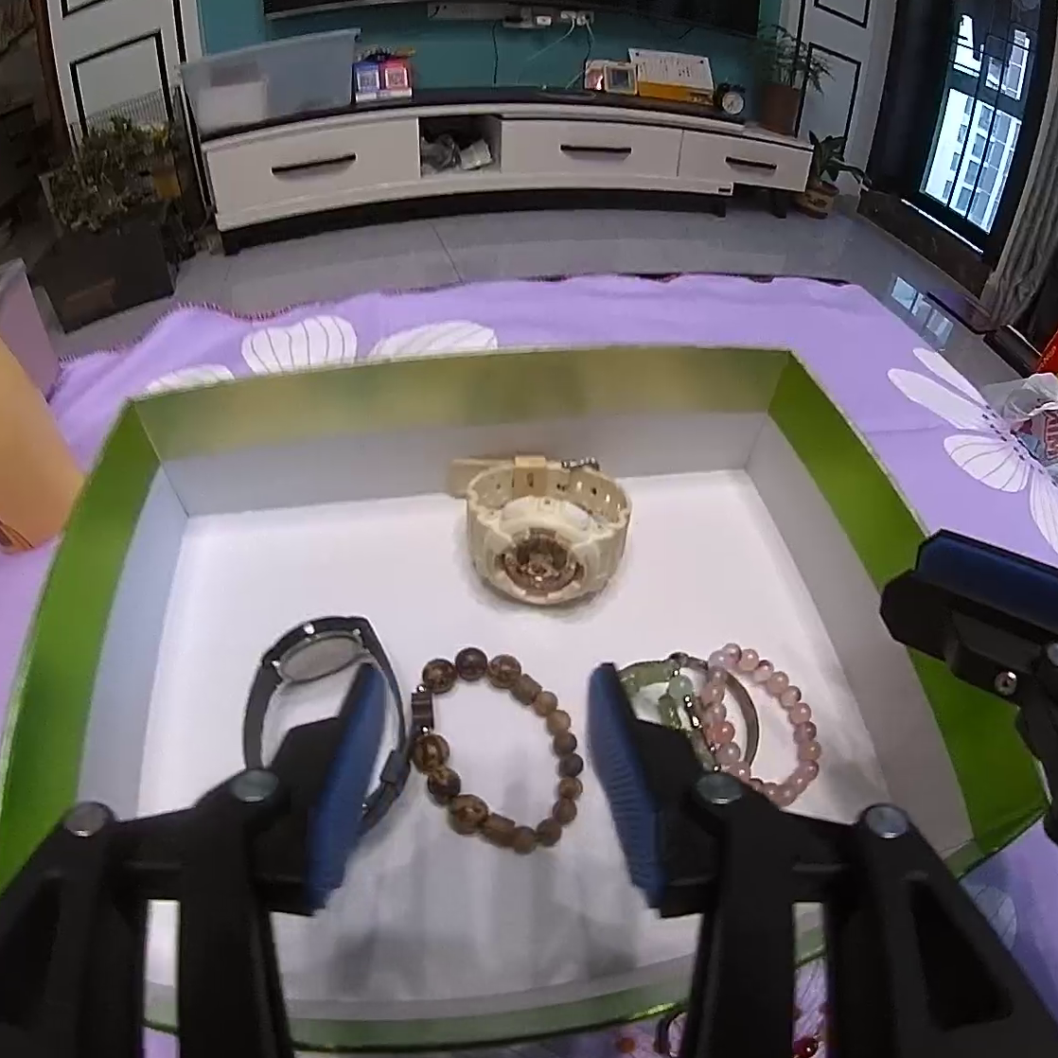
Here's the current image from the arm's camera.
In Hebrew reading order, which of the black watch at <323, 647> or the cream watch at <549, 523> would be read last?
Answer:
the black watch
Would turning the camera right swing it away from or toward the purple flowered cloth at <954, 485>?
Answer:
toward
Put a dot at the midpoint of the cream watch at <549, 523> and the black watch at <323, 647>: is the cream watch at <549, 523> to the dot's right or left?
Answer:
right
